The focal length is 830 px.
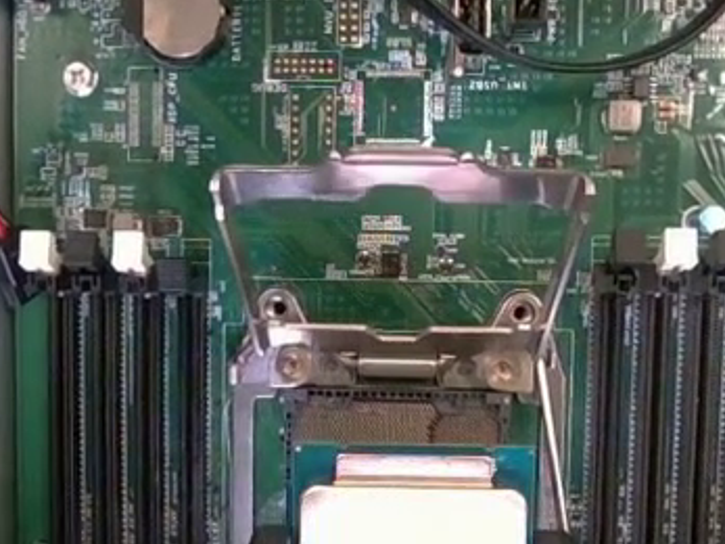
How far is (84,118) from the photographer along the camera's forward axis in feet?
0.632

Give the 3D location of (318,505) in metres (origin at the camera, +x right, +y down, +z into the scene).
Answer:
(-0.008, 0.040, 0.139)

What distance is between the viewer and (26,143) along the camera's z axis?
19.3cm

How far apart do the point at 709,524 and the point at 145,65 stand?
0.545ft

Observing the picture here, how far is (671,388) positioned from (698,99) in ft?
0.212

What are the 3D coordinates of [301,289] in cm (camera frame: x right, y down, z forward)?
(-1.4, 0.4, 19.1)

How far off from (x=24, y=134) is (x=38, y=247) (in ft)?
0.115

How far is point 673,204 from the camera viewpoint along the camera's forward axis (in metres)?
0.186

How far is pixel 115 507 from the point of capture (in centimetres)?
18.7

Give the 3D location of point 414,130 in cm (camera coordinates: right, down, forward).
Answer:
(1.2, -3.2, 18.9)

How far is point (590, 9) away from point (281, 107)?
0.072m

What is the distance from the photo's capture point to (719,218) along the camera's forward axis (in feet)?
0.582

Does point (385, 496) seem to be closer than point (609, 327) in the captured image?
Yes

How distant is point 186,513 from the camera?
0.613ft

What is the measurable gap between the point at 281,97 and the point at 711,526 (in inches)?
5.44

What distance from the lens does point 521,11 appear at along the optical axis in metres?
0.181

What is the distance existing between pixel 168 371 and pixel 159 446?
1.8cm

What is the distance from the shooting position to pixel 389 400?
18.5cm

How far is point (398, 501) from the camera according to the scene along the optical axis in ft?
0.456

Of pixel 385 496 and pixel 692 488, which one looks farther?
pixel 692 488
